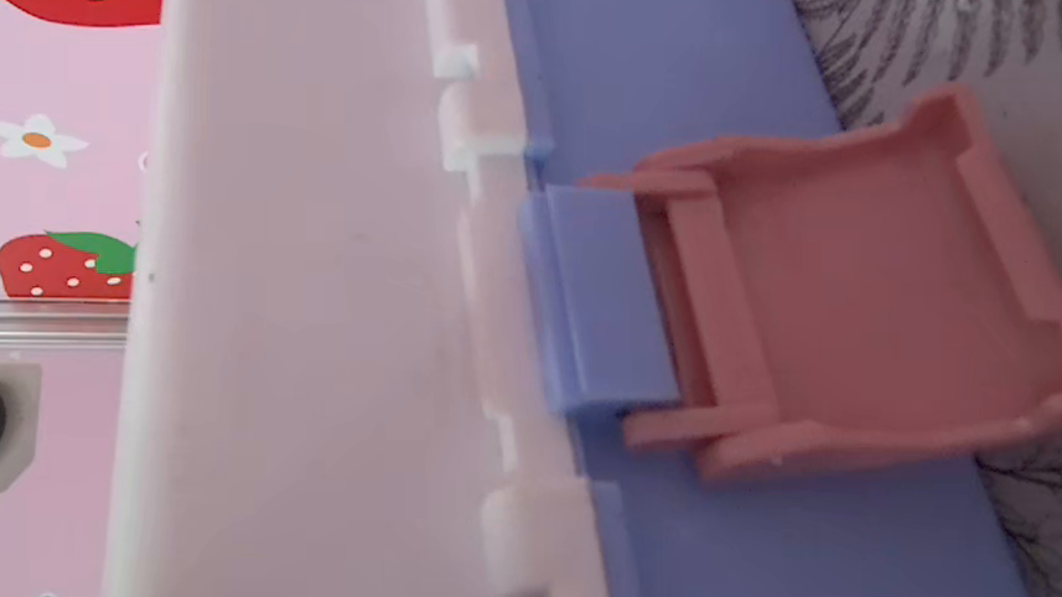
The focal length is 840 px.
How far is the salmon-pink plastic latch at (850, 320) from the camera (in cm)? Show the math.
True span ≈ 4.3 cm
Edges: (812, 140), (882, 465)
Apparent span = sqrt((882 - 812)^2 + (465 - 140)^2) = 332 px
Distance = focal length * true span / apparent span = 840 * 4.3 / 332 = 10.9 cm
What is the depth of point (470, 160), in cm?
11.5
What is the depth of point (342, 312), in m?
0.104
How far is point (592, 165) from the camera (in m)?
0.126
